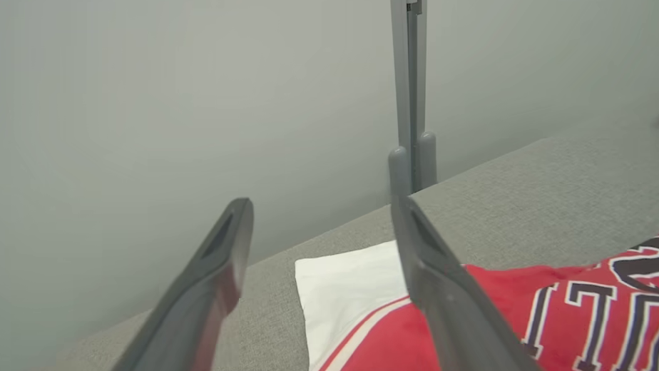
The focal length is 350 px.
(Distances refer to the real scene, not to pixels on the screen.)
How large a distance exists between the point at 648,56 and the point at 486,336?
44.21 inches

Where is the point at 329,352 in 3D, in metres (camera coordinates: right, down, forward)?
(0.000, 0.116, 0.255)

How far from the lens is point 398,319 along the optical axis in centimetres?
24.4

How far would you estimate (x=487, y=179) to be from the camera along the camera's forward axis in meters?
0.389

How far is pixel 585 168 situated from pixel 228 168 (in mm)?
462

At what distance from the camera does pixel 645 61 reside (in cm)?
82.8

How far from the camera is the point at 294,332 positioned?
289 millimetres

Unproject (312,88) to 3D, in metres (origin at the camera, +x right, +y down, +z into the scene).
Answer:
(-0.026, -0.146, 0.529)

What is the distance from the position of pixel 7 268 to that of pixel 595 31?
112.1cm

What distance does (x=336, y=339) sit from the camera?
0.861ft

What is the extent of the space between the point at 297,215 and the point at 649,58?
0.941 metres

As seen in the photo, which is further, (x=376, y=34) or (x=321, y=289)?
(x=376, y=34)

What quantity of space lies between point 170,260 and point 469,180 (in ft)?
1.605

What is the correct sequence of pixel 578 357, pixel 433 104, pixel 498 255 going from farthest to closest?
pixel 433 104 > pixel 498 255 > pixel 578 357

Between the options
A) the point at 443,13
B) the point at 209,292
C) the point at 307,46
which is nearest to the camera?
the point at 209,292

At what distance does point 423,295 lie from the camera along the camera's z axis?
0.265 feet

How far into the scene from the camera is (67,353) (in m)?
0.336

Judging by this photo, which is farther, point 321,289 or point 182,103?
point 182,103

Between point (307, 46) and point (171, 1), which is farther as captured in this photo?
point (307, 46)

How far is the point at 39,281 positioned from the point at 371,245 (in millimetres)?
513

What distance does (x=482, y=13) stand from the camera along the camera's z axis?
0.578 metres

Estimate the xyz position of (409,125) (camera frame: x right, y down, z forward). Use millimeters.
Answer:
(151, -112, 663)

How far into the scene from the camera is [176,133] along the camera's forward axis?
0.484 m
